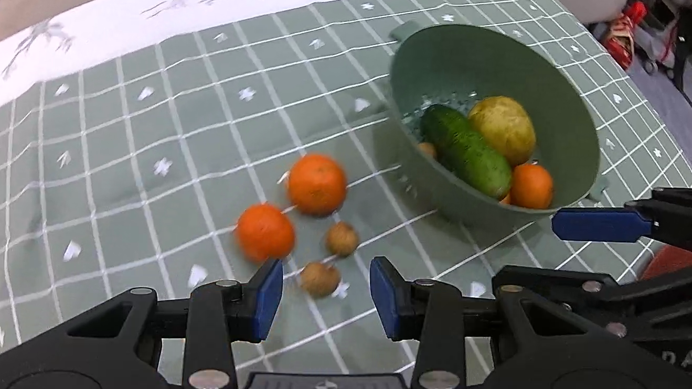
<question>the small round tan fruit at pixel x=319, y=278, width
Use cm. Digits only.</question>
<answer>2.6</answer>
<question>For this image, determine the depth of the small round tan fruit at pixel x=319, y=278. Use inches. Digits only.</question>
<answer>10.2</answer>
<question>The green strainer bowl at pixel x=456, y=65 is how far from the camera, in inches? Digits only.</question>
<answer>14.2</answer>
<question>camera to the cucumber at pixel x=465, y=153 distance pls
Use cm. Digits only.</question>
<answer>26.0</answer>
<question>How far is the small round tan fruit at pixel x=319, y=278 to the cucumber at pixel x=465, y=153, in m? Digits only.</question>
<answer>0.132</answer>
